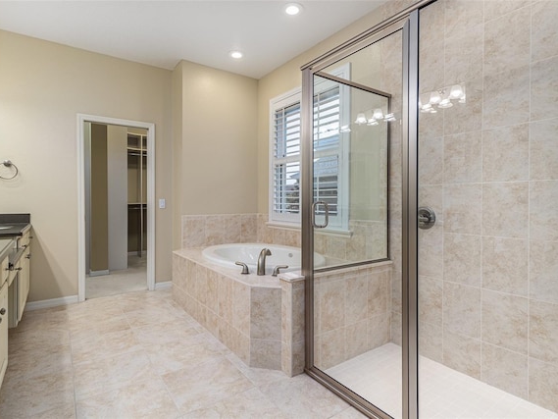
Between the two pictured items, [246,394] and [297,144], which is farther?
[297,144]

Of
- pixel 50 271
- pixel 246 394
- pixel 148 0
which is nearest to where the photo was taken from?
pixel 246 394

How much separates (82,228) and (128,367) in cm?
194

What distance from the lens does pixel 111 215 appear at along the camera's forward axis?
16.3 feet

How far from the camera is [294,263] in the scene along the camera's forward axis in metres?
3.37

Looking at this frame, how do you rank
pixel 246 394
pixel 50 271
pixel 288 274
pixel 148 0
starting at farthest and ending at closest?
pixel 50 271, pixel 148 0, pixel 288 274, pixel 246 394

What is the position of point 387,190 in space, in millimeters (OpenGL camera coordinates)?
(715, 122, -2136)

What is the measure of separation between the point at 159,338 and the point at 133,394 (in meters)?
0.77

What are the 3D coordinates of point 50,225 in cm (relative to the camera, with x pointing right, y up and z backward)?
(-234, -16, -332)

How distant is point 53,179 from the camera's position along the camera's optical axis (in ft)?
10.9

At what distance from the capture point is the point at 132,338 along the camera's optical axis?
8.53 feet

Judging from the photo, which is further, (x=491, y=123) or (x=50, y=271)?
(x=50, y=271)

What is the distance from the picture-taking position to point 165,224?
3.98 meters

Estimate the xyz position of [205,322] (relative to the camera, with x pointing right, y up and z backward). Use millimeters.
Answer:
(-633, -972, -2800)

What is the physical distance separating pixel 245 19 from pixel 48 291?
3301 mm

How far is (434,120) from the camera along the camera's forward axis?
6.93ft

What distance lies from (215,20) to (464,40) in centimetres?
203

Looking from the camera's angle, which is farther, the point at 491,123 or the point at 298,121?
the point at 298,121

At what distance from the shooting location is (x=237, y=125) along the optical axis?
13.5 ft

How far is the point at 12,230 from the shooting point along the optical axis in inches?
102

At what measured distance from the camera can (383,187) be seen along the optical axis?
7.15 ft

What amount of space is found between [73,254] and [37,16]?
2252 millimetres

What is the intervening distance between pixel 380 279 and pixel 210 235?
2351 mm
